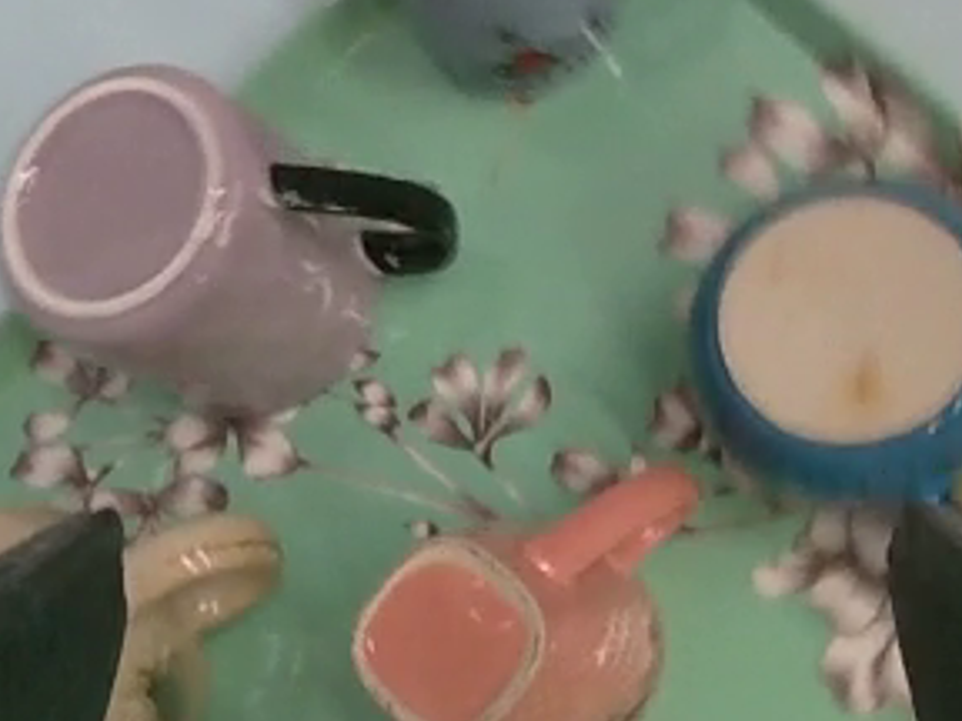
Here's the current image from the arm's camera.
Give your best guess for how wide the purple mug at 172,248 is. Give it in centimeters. The span of the purple mug at 172,248 from edge to edge is 8cm.
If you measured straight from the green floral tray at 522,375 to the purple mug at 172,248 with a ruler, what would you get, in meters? The green floral tray at 522,375 and the purple mug at 172,248 are 0.11m apart.
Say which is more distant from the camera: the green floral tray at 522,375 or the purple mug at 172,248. Of the green floral tray at 522,375 and the purple mug at 172,248, the one with the larger depth is the green floral tray.
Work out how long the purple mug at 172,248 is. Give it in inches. From one end to the other, the purple mug at 172,248 is roughly 4in.
